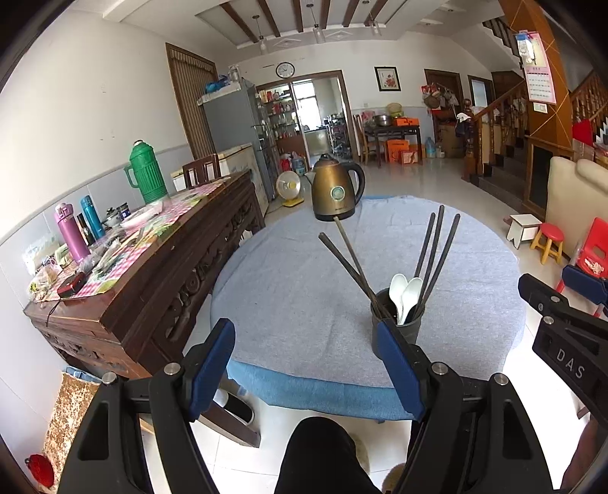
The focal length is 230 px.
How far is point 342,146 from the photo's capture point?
4.597 meters

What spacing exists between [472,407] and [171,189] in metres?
2.400

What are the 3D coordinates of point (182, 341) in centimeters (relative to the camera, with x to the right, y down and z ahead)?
(-28.8, 19.2, 47.8)

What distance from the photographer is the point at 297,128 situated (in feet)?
14.012

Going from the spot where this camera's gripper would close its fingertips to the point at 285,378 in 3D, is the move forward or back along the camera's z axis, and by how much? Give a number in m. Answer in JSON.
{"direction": "forward", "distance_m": 0.230}

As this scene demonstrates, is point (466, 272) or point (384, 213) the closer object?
point (466, 272)

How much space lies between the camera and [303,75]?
3.568m

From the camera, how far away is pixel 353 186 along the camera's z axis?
0.835 m

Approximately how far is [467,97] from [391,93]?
76.87 inches

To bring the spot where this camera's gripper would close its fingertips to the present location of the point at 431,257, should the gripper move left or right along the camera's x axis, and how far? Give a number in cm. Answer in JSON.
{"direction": "right", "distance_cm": 18.1}

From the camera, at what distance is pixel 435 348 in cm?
34.0

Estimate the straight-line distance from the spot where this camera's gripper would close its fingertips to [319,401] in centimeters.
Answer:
25.7

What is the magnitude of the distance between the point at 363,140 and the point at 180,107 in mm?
3422

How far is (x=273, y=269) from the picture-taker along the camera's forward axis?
0.657 meters

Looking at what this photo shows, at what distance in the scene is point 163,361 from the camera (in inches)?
15.32

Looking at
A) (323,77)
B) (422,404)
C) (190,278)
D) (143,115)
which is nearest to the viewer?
(422,404)

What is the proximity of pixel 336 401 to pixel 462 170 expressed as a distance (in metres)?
4.178

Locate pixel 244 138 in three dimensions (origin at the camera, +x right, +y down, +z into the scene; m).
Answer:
(-0.785, -1.621, 2.755)

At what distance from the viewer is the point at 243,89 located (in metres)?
2.375

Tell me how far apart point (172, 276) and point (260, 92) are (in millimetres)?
4846

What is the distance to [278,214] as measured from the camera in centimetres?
273.4

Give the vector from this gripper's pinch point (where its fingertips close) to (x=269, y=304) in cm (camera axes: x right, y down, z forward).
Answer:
(-7.9, 7.0, 40.5)

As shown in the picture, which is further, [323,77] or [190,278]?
[323,77]

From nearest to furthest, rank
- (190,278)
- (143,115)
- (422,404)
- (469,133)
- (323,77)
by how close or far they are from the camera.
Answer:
(422,404), (190,278), (143,115), (469,133), (323,77)

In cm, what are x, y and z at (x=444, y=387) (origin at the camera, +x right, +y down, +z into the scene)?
(5.1, 4.6, 6.4)

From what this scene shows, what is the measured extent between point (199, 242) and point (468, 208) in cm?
251.8

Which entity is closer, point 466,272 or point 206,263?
point 466,272
